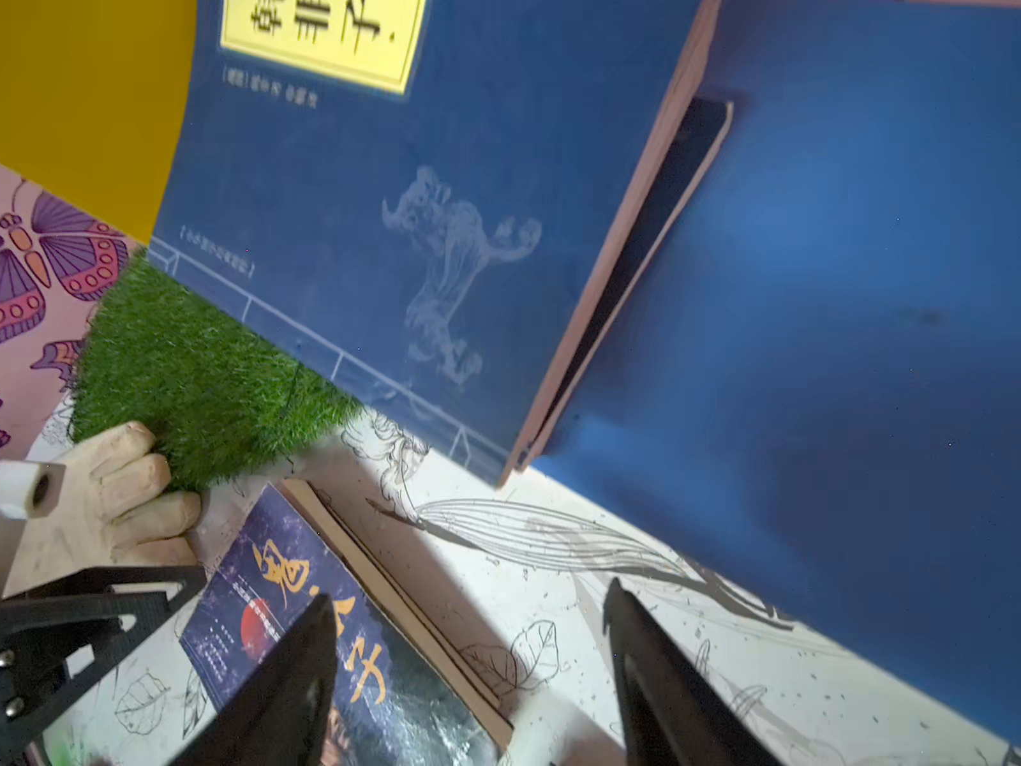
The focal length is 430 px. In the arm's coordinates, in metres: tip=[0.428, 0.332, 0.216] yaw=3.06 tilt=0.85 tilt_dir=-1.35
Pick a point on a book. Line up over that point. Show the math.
Book: at (418, 157)
Going straight down, the gripper lands at: (568, 560)
Error right in the picture ≈ -0.013 m
Error up in the picture ≈ 0.119 m
Picture right, in the arm's axes = (cos(yaw), sin(yaw)) = (cos(3.06), sin(3.06)) = (-0.997, 0.082)
Picture up, in the arm's axes = (-sin(yaw), cos(yaw)) = (-0.082, -0.997)
Move = error right × picture right + error up × picture up = -0.013 × (-0.997, 0.082) + 0.119 × (-0.082, -0.997) = (0.003, -0.120) m
Goal = tip + move = (0.428, 0.332) + (0.003, -0.120) = (0.431, 0.212) m
Distance to move = √(0.003² + (-0.120)²) = 0.120 m
Already lined up (within 0.02 m)? 0.120 ≥ 0.02, so no
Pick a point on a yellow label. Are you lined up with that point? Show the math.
Yellow label: at (350, 41)
Going straight down, the gripper lands at: (568, 560)
Error right in the picture ≈ -0.034 m
Error up in the picture ≈ 0.162 m
Picture right, in the arm's axes = (cos(yaw), sin(yaw)) = (cos(3.06), sin(3.06)) = (-0.997, 0.082)
Picture up, in the arm's axes = (-sin(yaw), cos(yaw)) = (-0.082, -0.997)
Move = error right × picture right + error up × picture up = -0.034 × (-0.997, 0.082) + 0.162 × (-0.082, -0.997) = (0.021, -0.164) m
Goal = tip + move = (0.428, 0.332) + (0.021, -0.164) = (0.449, 0.168) m
Distance to move = √(0.021² + (-0.164)²) = 0.165 m
Lined up (within 0.02 m)? 0.165 ≥ 0.02, so no
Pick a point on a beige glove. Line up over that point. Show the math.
Beige glove: at (112, 522)
Going straight down, the gripper lands at: (568, 560)
Error right in the picture ≈ -0.388 m
Error up in the picture ≈ 0.028 m
Picture right, in the arm's axes = (cos(yaw), sin(yaw)) = (cos(3.06), sin(3.06)) = (-0.997, 0.082)
Picture up, in the arm's axes = (-sin(yaw), cos(yaw)) = (-0.082, -0.997)
Move = error right × picture right + error up × picture up = -0.388 × (-0.997, 0.082) + 0.028 × (-0.082, -0.997) = (0.385, -0.060) m
Goal = tip + move = (0.428, 0.332) + (0.385, -0.060) = (0.813, 0.272) m
Distance to move = √(0.385² + (-0.060)²) = 0.390 m
Already lined up (within 0.02 m)? 0.390 ≥ 0.02, so no
